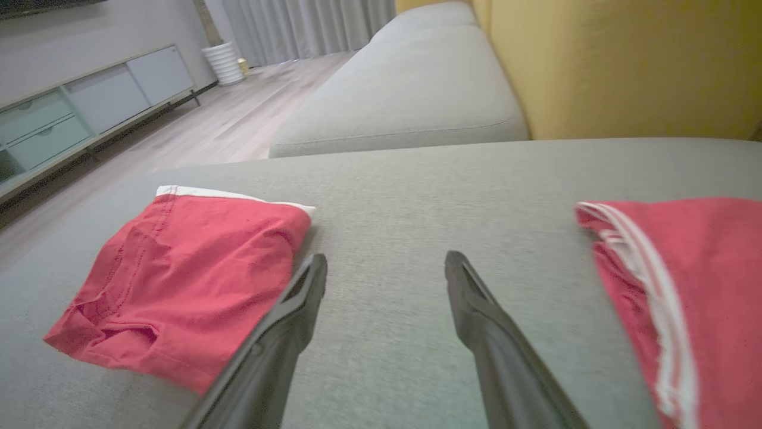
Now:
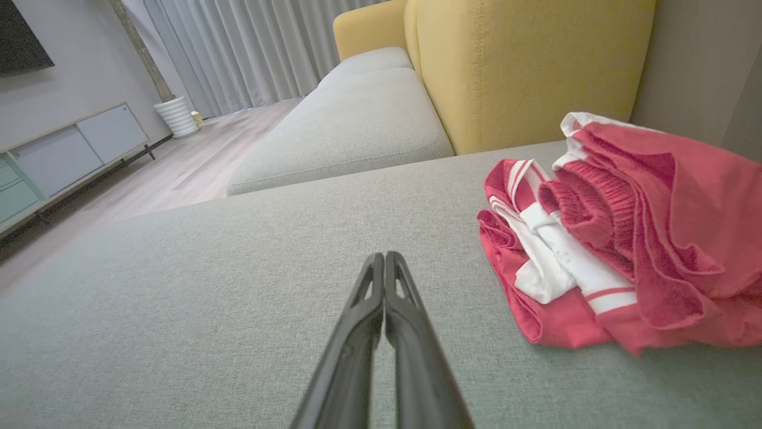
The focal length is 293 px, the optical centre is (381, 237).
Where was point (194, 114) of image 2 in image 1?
[240, 62]
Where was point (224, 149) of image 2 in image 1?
[268, 102]
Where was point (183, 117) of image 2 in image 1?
[229, 63]
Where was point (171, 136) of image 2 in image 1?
[217, 83]
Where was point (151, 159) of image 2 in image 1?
[196, 105]
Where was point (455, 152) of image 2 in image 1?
[531, 133]
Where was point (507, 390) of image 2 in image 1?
out of view
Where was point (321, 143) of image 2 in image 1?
[375, 106]
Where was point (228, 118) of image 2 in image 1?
[273, 68]
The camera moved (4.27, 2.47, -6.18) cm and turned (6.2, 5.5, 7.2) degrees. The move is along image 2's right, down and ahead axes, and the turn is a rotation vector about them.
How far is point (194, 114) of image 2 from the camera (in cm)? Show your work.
Same point in image 1: (240, 62)
Lens distortion: small
With the camera's turn undone = (240, 62) rotated by (-6.2, -5.5, -7.2) degrees = (193, 115)
Parallax in x = 193 - 194 = -1 px, too small to triangulate
Estimated depth: about 327.4 cm
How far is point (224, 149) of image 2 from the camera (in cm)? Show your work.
Same point in image 1: (268, 102)
Lens distortion: small
With the camera's turn undone = (268, 102) rotated by (-6.2, -5.5, -7.2) degrees = (225, 150)
Parallax in x = 225 - 224 = 1 px, too small to triangulate
Estimated depth: about 232.4 cm
